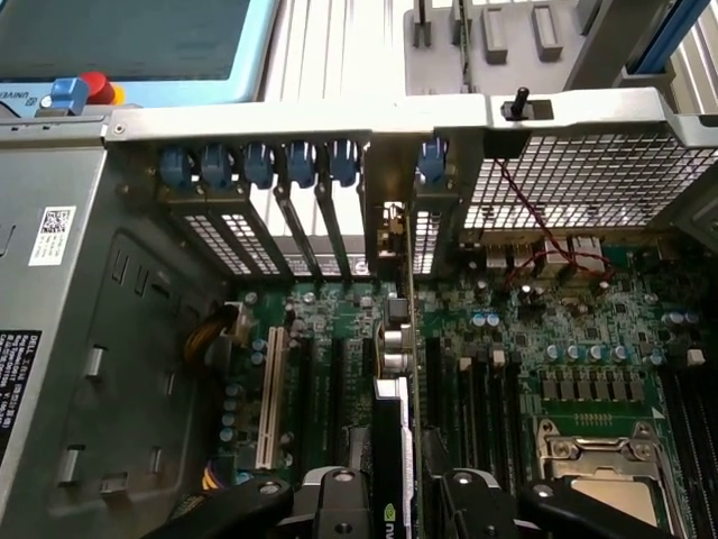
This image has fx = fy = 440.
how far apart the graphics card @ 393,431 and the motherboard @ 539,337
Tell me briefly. 21.2 cm or so.
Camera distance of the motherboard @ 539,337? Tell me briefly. Somewhere near 28.8 cm.
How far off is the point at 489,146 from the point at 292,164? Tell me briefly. Somewhere around 8.8 cm.
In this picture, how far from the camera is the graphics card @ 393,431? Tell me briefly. 10.6 cm, roughly.
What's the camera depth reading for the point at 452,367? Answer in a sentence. I'd estimate 28.5 cm.
